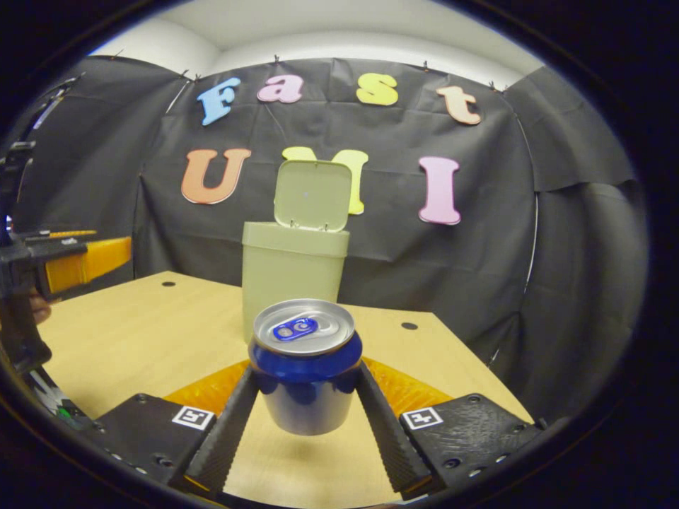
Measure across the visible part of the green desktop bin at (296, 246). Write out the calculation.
Real span ≈ 18.6 cm
Edge pixels: (243, 250), (346, 254)
Apparent span = sqrt((346 - 243)^2 + (254 - 250)^2) = 103 px
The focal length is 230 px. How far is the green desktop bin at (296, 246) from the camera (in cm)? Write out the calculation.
Depth = focal length * real span / apparent span = 230 * 18.6 / 103 = 41.5 cm
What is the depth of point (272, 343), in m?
0.10
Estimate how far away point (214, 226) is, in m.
0.87
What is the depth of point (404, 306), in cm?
80.8
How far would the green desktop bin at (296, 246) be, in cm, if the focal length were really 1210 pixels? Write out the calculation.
Depth = focal length * real span / apparent span = 1210 * 18.6 / 103 = 218.5 cm
